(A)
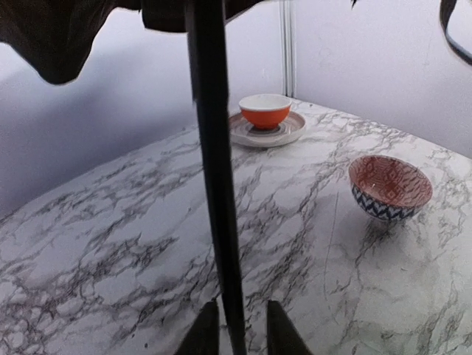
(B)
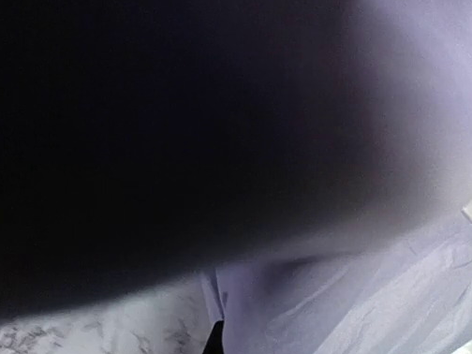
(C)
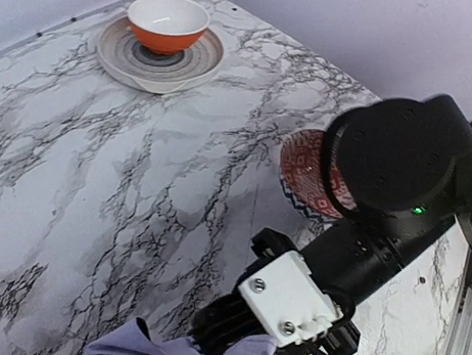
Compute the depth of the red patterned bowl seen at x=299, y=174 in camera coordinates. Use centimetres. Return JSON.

{"value_cm": 35}

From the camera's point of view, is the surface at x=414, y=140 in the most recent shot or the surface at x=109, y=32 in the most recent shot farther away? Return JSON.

{"value": "surface at x=109, y=32 in the most recent shot"}

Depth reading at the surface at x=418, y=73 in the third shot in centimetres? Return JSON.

{"value_cm": 57}

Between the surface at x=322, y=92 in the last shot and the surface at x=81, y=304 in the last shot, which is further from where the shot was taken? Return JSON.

{"value": "surface at x=322, y=92 in the last shot"}

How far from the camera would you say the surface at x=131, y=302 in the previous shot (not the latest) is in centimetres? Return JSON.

{"value_cm": 19}

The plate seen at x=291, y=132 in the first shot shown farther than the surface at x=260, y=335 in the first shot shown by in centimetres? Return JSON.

{"value_cm": 32}

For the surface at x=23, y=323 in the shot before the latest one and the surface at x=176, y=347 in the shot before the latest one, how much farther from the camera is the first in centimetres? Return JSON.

{"value_cm": 4}

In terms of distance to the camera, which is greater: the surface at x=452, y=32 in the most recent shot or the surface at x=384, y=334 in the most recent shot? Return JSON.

{"value": "surface at x=452, y=32 in the most recent shot"}

